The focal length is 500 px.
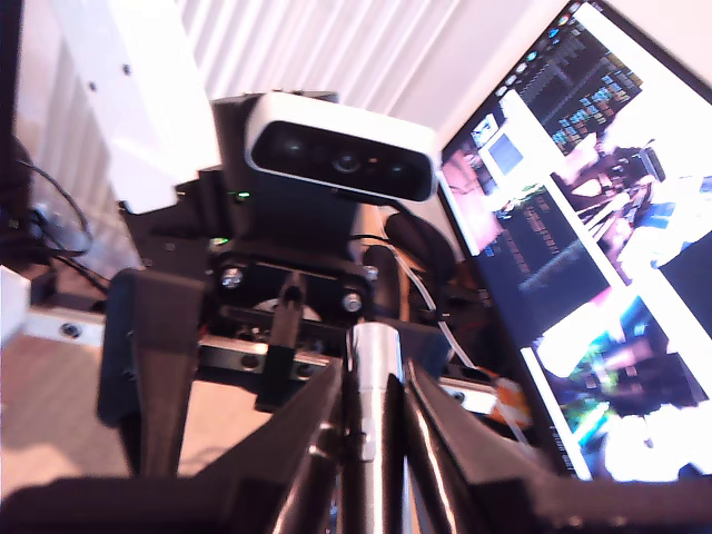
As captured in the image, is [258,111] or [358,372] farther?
[258,111]

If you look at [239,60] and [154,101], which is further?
[239,60]

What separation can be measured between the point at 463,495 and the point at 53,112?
1276mm

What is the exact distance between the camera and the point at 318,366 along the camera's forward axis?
0.19 metres

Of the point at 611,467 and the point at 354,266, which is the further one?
the point at 611,467

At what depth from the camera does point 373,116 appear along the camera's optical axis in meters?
0.19

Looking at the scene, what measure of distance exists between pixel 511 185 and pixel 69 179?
1045 mm

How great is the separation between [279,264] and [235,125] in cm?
6.6

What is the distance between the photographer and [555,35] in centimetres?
75.3

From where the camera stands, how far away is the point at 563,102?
0.71 m

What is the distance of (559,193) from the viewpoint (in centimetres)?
67.8

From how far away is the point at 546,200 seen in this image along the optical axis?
691 millimetres

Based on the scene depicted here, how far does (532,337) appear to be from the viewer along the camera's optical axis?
658 millimetres

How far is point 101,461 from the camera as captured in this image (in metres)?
0.46

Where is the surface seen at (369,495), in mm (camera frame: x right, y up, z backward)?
(1, -47, -104)

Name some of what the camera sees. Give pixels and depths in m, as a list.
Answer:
- shiny silver pointer (375, 367): 0.122 m

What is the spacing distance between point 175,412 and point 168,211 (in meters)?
0.17

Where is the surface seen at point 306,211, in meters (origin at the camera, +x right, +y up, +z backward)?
(-0.025, 0.024, -0.221)
